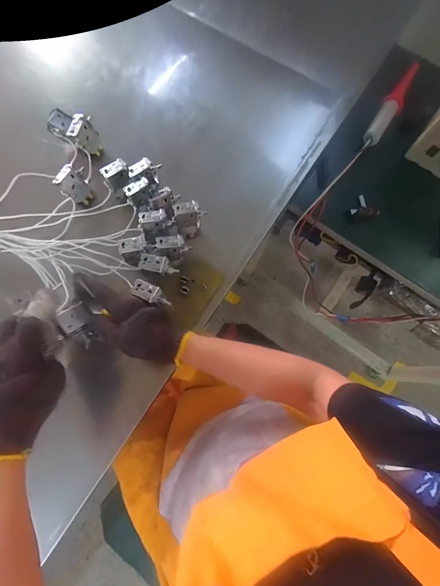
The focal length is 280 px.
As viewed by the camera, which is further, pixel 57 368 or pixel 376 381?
pixel 376 381

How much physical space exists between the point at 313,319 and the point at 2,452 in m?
1.089

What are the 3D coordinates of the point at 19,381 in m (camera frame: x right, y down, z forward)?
(-0.196, 0.087, 0.275)

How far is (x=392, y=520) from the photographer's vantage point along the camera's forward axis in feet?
0.565

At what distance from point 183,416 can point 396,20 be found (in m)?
0.778

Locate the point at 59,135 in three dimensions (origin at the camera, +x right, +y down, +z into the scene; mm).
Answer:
(-274, -270, 481)

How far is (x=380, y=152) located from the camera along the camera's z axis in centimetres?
63.0

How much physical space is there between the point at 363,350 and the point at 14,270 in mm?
1161

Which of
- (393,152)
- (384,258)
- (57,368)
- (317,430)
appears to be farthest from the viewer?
(384,258)

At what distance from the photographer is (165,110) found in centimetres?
53.7

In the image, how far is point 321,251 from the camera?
139.2 centimetres

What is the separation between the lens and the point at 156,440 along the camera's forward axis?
0.480 metres

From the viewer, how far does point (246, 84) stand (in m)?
0.593

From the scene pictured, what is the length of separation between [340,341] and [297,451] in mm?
969

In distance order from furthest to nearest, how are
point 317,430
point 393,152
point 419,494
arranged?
point 393,152 → point 317,430 → point 419,494

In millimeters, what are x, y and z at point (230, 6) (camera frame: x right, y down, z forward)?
(22, -598, 587)

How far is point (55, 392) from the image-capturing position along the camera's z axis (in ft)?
0.987

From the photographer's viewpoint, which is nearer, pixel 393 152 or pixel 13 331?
pixel 13 331

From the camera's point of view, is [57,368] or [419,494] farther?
[57,368]

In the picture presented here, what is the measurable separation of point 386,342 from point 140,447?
1.227 meters

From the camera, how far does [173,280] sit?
432mm

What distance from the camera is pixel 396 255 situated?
0.637m

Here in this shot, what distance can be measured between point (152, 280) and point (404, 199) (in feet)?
1.878
